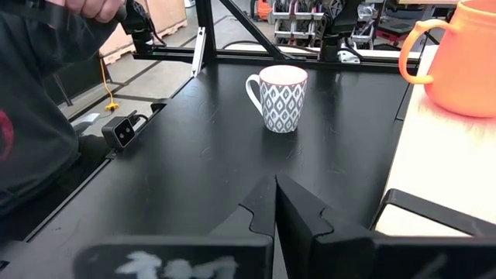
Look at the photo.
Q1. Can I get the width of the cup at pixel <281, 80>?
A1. Roughly 10.1 cm

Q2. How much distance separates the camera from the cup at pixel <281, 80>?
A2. Roughly 41.5 cm

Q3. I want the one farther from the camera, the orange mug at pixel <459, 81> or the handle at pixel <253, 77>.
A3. The handle

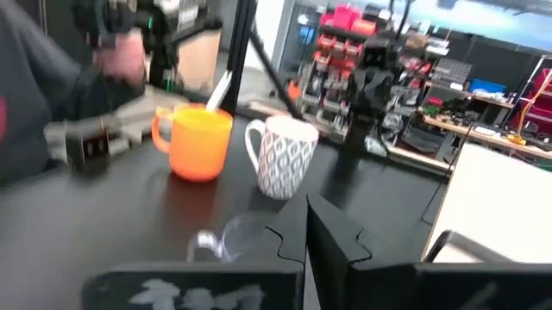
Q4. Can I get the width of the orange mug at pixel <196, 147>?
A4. Roughly 12.1 cm

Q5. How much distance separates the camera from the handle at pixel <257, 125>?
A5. Roughly 42.6 cm

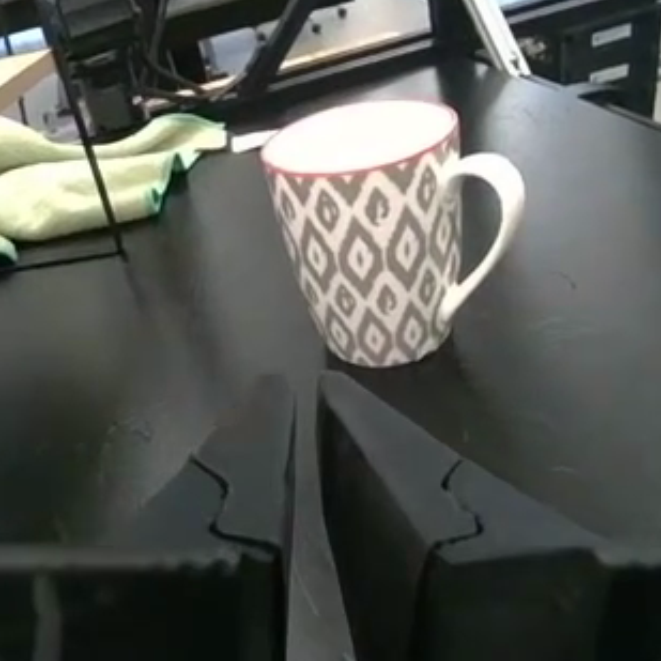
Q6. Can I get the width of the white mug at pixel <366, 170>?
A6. Roughly 9.9 cm

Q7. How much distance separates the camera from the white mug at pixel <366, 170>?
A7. Roughly 26.7 cm

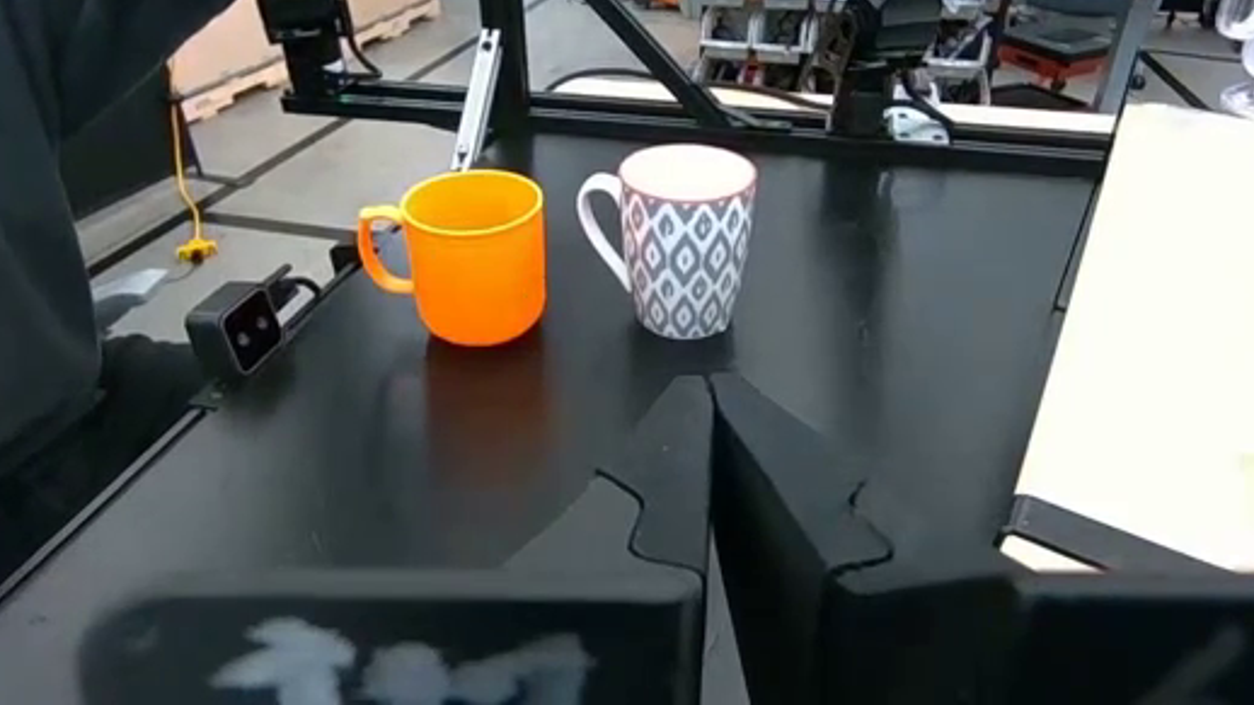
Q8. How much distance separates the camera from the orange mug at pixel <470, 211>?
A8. Roughly 49.7 cm

